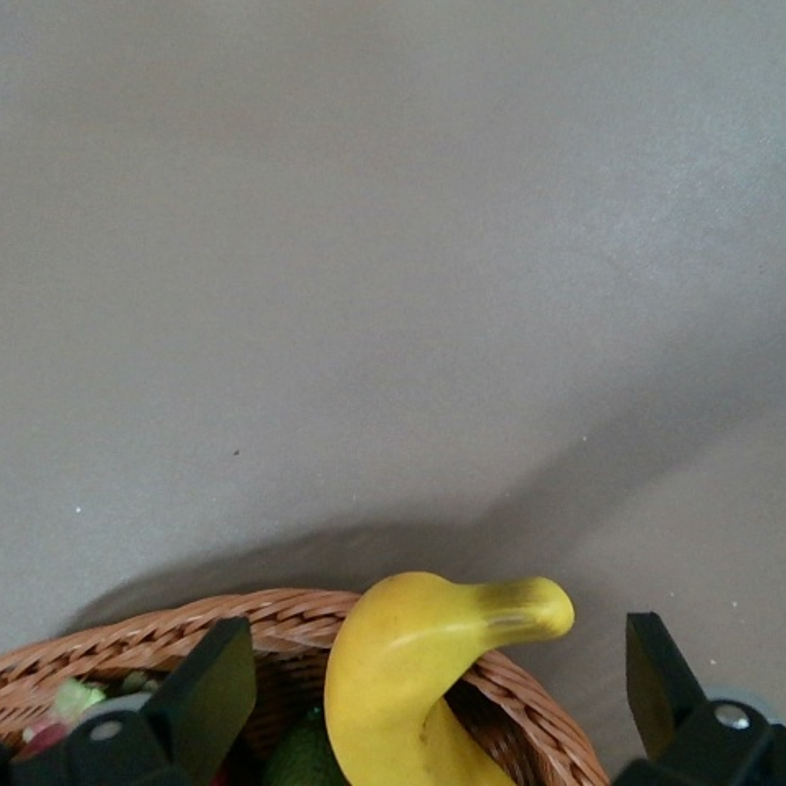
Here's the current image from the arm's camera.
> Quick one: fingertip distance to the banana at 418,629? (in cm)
2.1 centimeters
